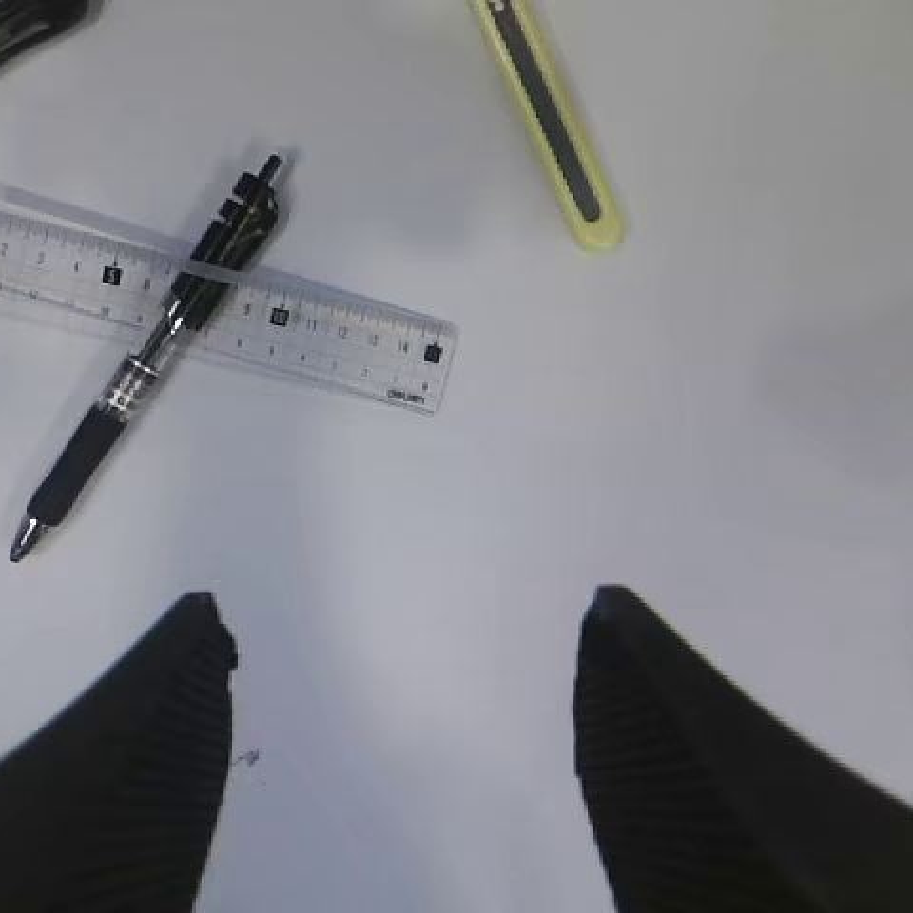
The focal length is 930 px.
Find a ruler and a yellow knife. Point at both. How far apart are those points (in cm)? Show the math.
Ruler: pixel (177, 293), depth ≈ 28.1 cm
Yellow knife: pixel (546, 115), depth ≈ 28.6 cm
Difference in the image plane ≈ 12.4 cm
Depth difference = 28.6 − 28.1 = 0.5 cm
Total distance = √(difference in the image plane² + depth difference²) = √(12.4² + 0.5²) = 12.4 cm
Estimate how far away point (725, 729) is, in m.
0.084
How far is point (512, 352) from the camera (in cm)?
29.9
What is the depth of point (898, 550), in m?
0.312
